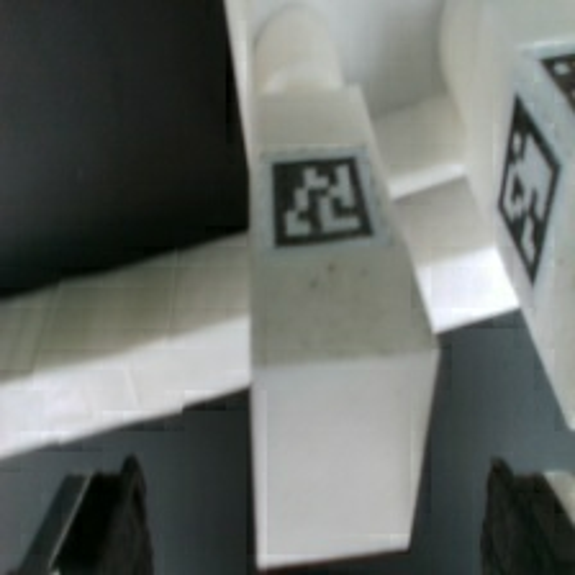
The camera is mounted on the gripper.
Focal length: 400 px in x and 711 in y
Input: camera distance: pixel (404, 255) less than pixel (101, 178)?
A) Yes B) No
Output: A
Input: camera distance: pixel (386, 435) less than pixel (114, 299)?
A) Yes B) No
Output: A
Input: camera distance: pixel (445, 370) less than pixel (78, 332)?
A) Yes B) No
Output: B
